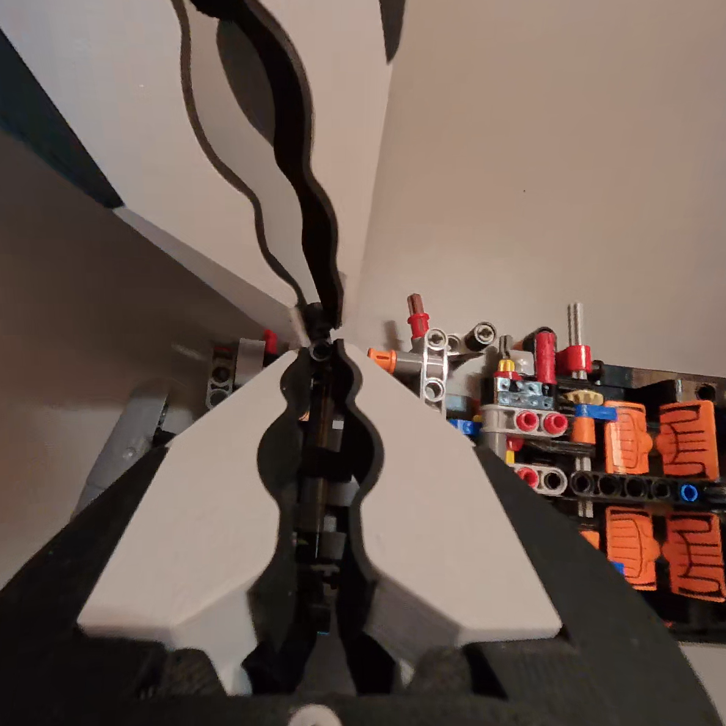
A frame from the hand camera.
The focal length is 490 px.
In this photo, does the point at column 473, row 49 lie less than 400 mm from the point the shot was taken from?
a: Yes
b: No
a
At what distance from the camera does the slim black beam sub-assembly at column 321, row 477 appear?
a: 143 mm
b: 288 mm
a
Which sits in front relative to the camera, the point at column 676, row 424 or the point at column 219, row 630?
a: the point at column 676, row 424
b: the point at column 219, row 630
b
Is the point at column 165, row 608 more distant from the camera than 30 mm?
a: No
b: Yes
b
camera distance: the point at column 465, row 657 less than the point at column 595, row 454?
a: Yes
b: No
a
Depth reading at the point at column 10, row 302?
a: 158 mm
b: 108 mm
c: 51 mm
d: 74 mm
a
